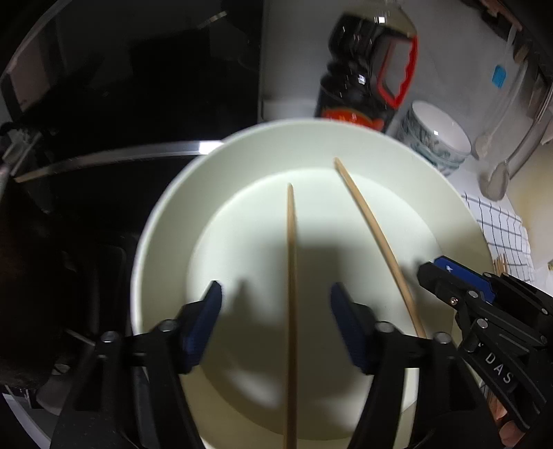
Prompt: What's the range from the camera to the large white plate at (166, 249) (cm)? Number only.
Response: 12.6

Prompt: What depth would a depth sensor at the camera report for point (389, 295) (cm)? Number only.
Response: 16.1

Prompt: At what distance from the camera does point (355, 152) appear (cm)? Number only.
Response: 20.1

Prompt: Length of the straight line joining point (279, 285) and the large white plate at (166, 249) (cm)? Number only.
Response: 8.7

